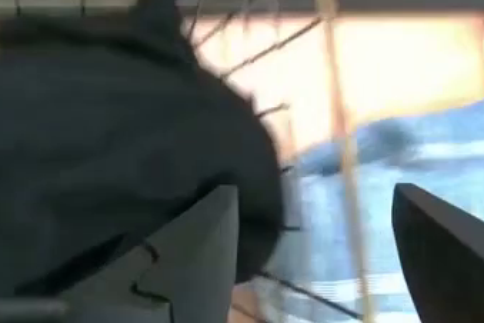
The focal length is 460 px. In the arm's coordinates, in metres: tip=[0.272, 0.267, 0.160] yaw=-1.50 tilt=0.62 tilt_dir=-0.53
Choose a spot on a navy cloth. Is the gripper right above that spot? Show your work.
Navy cloth: at (42, 147)
Where the gripper would land: (180, 194)
Offset right in the image ~ -0.064 m
Offset up in the image ~ 0.017 m
Image right, in the arm's axes = (cos(yaw), sin(yaw)) = (cos(-1.50), sin(-1.50)) = (0.071, -0.997)
Image up, in the arm's axes = (-sin(yaw), cos(yaw)) = (0.997, 0.071)
Move = offset right * image right + offset up * image up = -0.064 * (0.071, -0.997) + 0.017 * (0.997, 0.071) = (0.012, 0.065) m
Target = tip + move = (0.272, 0.267) + (0.012, 0.065) = (0.284, 0.332) m
Distance to move = sqrt(0.012**2 + 0.065**2) = 0.066 m
Lined up (within 0.02 m)? 0.066 >= 0.02, so no
